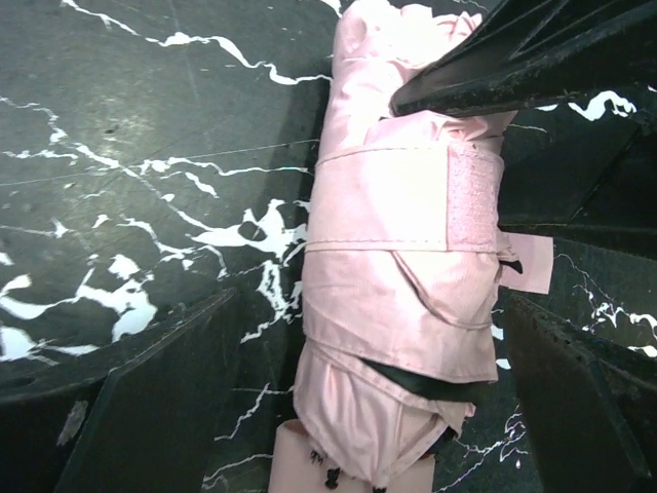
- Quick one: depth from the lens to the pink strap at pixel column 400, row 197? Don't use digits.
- five inches
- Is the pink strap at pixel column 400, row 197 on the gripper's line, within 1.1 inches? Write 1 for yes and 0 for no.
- 0
